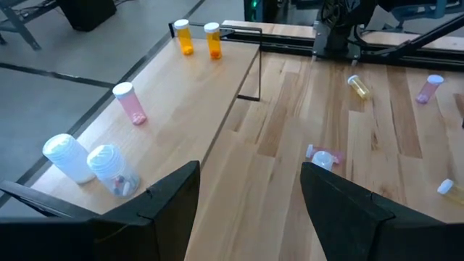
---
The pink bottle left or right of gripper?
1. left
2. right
1
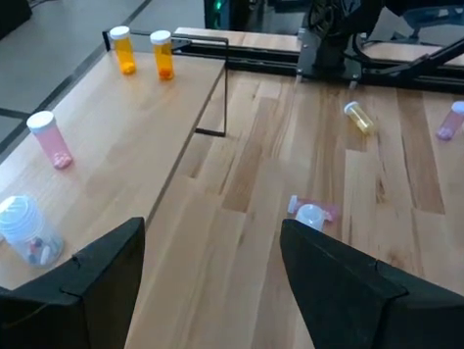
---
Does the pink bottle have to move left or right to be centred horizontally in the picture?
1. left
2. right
2
